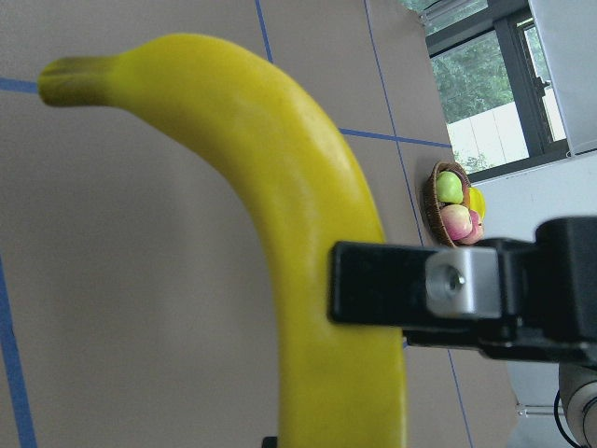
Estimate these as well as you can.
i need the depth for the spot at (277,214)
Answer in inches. About 5.0 in from the camera.
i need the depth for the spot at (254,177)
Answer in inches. About 5.1 in from the camera.
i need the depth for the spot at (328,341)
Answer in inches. About 4.7 in from the camera.
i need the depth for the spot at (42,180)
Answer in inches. About 13.7 in from the camera.
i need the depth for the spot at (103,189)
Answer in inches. About 15.3 in from the camera.
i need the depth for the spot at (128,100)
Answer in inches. About 5.8 in from the camera.
